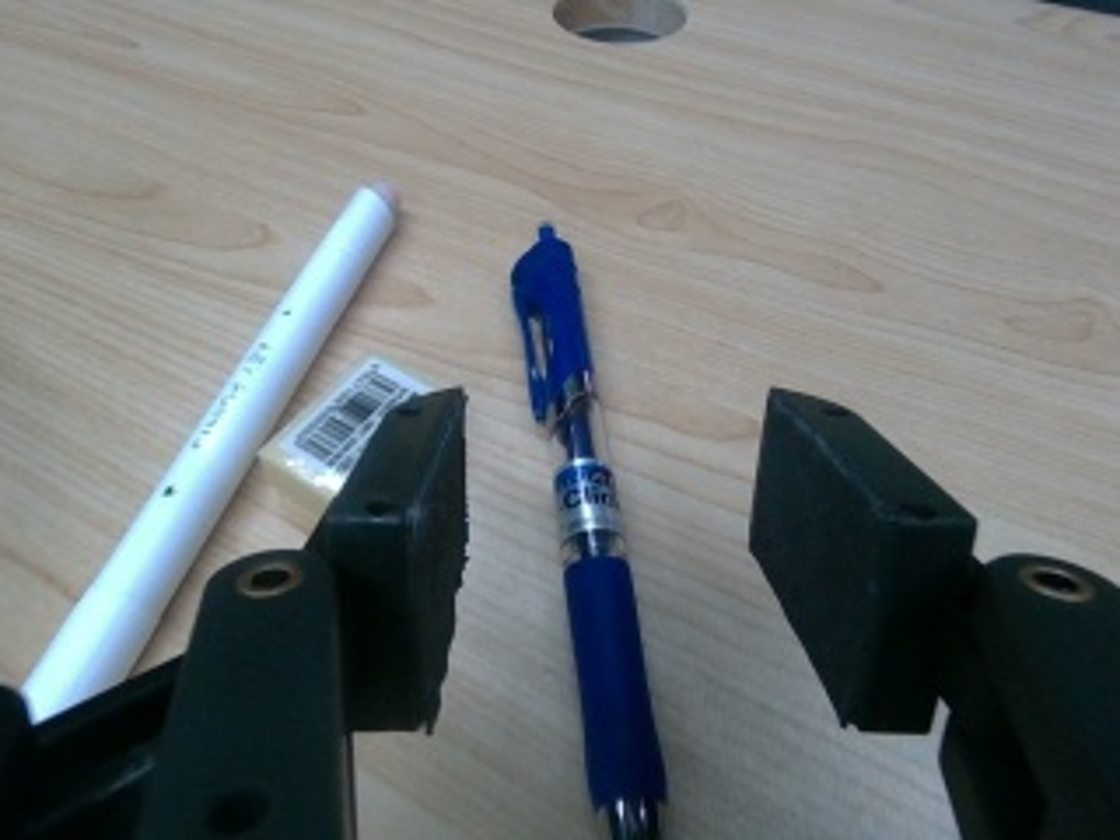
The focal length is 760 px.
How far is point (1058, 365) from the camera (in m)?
0.171
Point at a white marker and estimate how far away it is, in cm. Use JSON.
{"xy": [89, 659], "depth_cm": 12.0}
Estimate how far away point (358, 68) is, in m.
0.257
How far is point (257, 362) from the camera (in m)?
0.156
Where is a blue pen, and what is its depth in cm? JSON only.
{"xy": [624, 754], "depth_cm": 11.2}
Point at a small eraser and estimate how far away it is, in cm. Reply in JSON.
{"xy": [309, 456], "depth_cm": 14.1}
